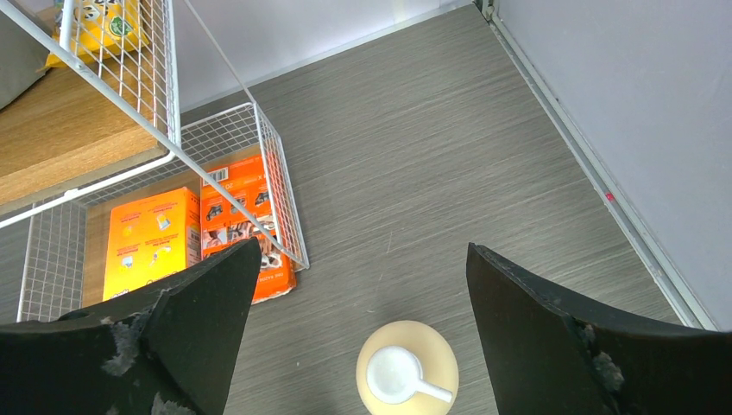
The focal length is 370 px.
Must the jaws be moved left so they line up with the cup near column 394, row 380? no
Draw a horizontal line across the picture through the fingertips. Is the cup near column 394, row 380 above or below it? below
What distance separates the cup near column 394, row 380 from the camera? 203 mm
